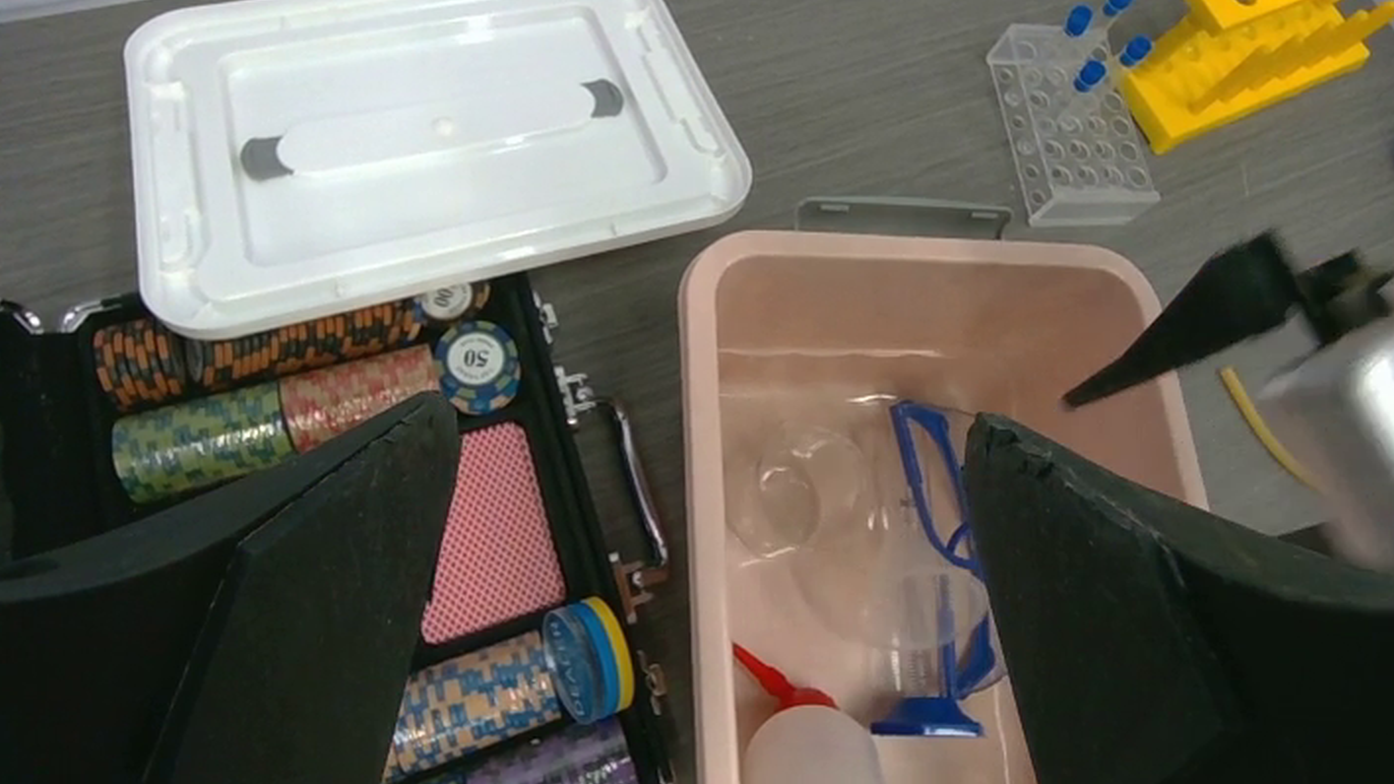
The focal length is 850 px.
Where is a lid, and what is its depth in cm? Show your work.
Location: (416, 134)
Edges: (135, 185), (708, 89)
Size in the image = √((708 - 135)² + (185 - 89)²) = 581 px
Physical size ≈ 29.4 cm
Depth = focal length × physical size / size in the image = 850 × 29.4 / 581 = 43.0 cm
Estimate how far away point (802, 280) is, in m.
0.370
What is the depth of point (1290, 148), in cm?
63.2
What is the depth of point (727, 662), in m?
0.289
